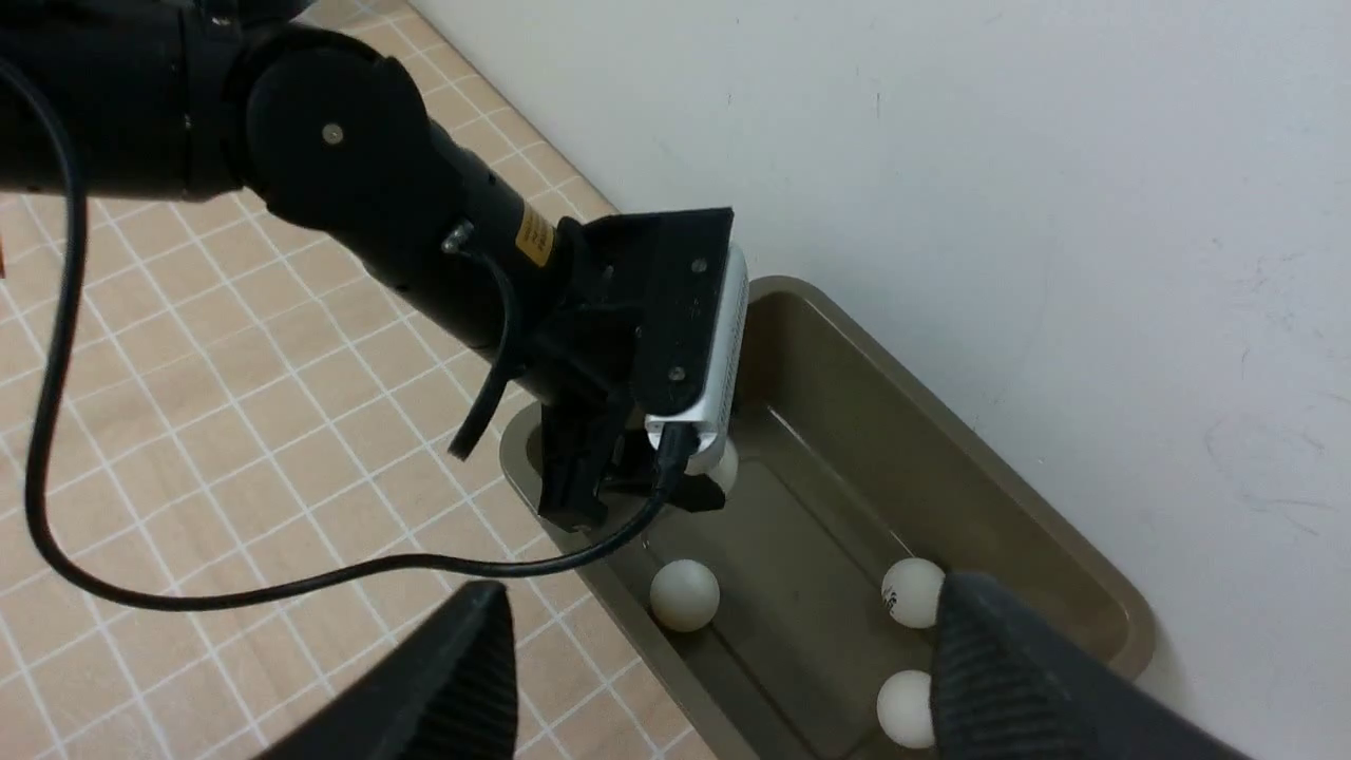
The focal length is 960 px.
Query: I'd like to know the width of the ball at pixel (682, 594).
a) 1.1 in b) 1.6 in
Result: b
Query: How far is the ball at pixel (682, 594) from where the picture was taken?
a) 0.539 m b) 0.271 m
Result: a
